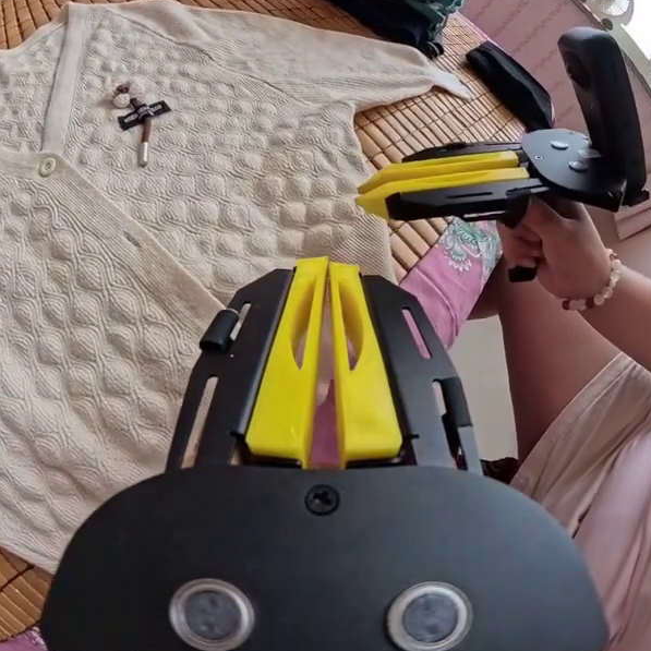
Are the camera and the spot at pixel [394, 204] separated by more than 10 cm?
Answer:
Yes.
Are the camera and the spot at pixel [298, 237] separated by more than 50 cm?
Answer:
No.
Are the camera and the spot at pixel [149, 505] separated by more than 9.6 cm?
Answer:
No.
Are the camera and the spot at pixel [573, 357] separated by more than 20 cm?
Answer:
Yes.
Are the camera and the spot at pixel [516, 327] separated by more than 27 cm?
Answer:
Yes.
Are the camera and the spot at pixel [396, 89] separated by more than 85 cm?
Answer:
No.
